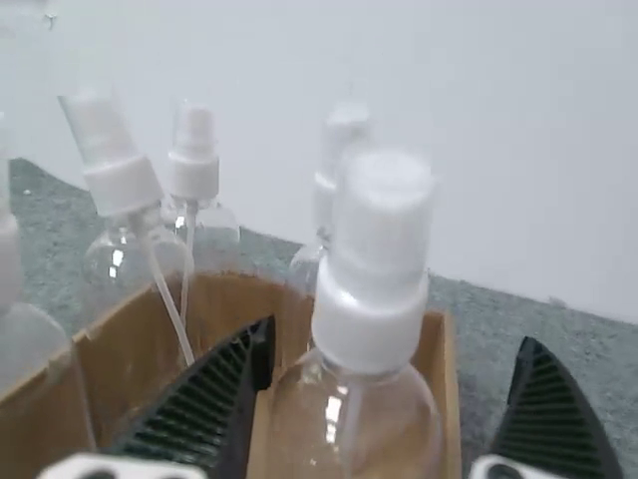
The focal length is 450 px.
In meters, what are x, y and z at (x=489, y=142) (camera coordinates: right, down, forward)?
(0.124, -0.068, 0.321)

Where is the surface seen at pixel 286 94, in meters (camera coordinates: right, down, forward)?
(-0.024, -0.118, 0.370)

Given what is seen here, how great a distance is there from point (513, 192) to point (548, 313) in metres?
0.096

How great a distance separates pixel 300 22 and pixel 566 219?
24.4cm

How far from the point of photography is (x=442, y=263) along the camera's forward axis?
372 millimetres

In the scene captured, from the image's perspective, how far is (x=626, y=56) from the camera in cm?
27.5

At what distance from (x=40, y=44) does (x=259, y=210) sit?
0.286 meters

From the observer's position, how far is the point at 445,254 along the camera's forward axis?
368 mm

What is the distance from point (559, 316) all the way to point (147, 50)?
0.411 m

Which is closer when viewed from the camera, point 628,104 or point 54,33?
point 628,104

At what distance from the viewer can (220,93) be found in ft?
1.295

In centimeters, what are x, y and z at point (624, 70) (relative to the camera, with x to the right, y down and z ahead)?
(19.1, -10.3, 27.8)

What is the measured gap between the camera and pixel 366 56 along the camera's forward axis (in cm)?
33.5

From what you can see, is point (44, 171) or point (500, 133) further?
point (44, 171)

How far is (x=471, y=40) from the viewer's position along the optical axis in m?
0.305

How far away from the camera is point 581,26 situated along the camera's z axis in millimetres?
278

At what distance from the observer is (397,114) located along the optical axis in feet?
1.112

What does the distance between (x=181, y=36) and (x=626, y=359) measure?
42.1cm

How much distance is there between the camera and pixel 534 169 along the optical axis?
1.037 feet

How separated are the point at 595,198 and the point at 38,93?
0.532 metres

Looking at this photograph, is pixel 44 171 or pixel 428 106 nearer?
pixel 428 106
